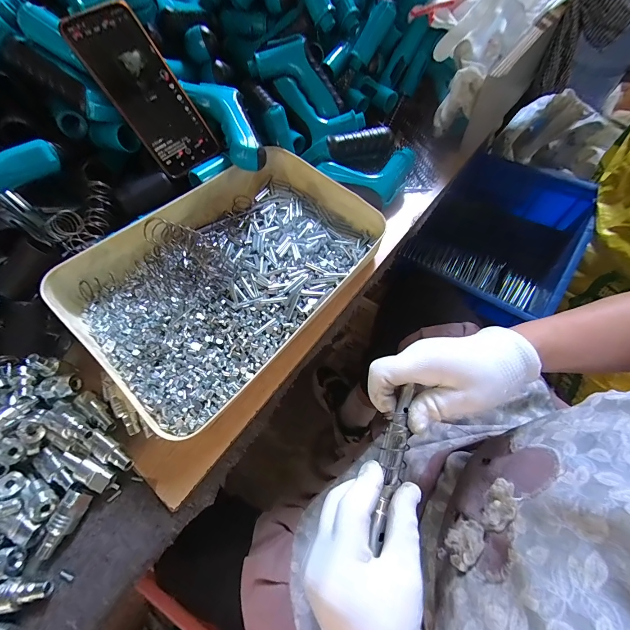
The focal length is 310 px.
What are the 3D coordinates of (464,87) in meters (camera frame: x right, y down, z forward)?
(0.202, -0.308, 0.420)

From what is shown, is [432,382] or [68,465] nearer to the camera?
[432,382]

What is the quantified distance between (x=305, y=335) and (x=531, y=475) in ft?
0.74

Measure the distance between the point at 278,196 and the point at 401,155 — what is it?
0.18 metres

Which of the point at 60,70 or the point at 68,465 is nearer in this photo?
the point at 68,465

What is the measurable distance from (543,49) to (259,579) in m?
0.84

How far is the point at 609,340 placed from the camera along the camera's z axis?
27.1 centimetres

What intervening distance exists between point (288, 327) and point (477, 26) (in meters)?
0.51

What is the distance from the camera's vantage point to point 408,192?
452mm

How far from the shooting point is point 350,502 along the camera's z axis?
0.22 m

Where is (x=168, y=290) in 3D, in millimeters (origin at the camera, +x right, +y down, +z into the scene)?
(-165, -27, 350)

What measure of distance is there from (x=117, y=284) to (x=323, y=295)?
23.6cm

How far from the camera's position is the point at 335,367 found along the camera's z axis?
0.91 meters

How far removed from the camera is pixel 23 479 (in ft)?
0.96

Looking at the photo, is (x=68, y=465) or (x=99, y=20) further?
(x=99, y=20)

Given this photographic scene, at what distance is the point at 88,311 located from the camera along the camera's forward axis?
337 millimetres

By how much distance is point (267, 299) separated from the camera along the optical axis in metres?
0.32

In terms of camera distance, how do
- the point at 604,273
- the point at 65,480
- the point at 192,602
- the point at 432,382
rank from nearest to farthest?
the point at 432,382 < the point at 65,480 < the point at 192,602 < the point at 604,273

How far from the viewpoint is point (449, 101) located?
431 millimetres

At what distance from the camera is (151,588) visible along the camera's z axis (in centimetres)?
42.4

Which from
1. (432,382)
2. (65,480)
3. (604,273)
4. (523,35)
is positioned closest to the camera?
(432,382)

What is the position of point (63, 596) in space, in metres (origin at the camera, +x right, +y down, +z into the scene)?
(-0.207, 0.232, 0.256)

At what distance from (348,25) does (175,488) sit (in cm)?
65.5
